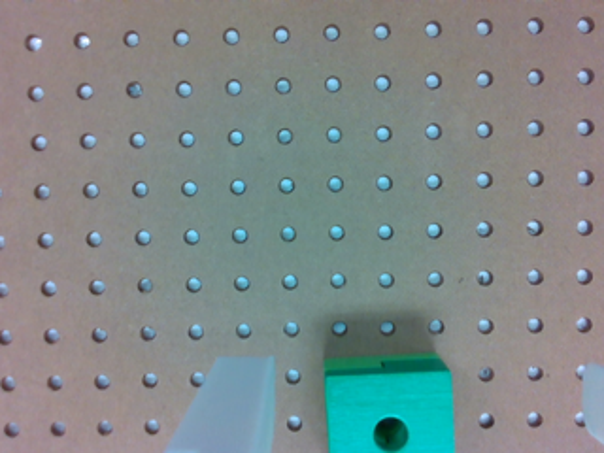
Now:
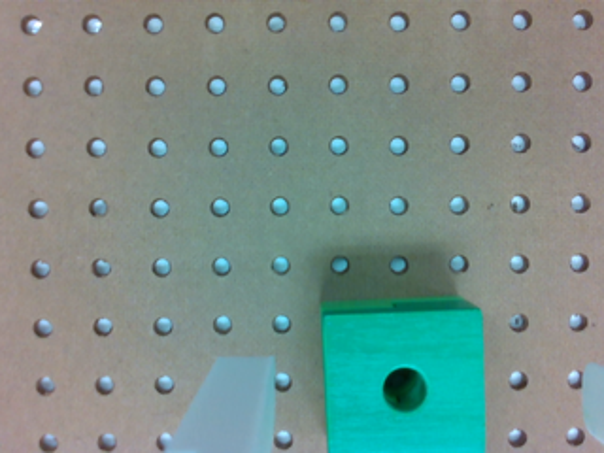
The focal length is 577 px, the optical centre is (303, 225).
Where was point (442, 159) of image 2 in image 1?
[421, 242]
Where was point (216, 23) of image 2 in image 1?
[236, 137]
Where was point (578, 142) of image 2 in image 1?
[533, 226]
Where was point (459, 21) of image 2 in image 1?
[433, 132]
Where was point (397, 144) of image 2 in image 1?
[384, 230]
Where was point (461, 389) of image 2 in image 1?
[435, 434]
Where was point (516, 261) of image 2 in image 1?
[483, 323]
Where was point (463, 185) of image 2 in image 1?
[438, 263]
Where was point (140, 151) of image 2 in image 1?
[177, 240]
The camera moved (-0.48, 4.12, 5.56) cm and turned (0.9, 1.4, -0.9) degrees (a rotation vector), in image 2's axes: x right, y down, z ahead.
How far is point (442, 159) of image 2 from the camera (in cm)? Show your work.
In image 1: (421, 242)
Lens distortion: small
Without the rotation = (421, 242) rotated by (-0.9, -1.4, 0.9) degrees = (406, 253)
Shift in y = 253 - 159 = 94 px
Pixels from centre = 253 - 225 = 28 px
Depth = (focal length * move down - pixels from centre * move ahead) / shift = (577 * 4.12 - 28 * 5.56) / 94 = (2377.24 - 155.68) / 94 = 2221.56 / 94 = 23.6 cm
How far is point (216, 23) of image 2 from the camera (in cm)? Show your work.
In image 1: (236, 137)
Lens distortion: small
Without the rotation = (236, 137) rotated by (-0.9, -1.4, 0.9) degrees = (223, 145)
Shift in y = 145 - 23 = 122 px
Pixels from centre = 145 - 225 = -80 px
Depth = (focal length * move down - pixels from centre * move ahead) / shift = (577 * 4.12 - (-80) * 5.56) / 122 = (2377.24 - (-444.8)) / 122 = 2822.04 / 122 = 23.1 cm
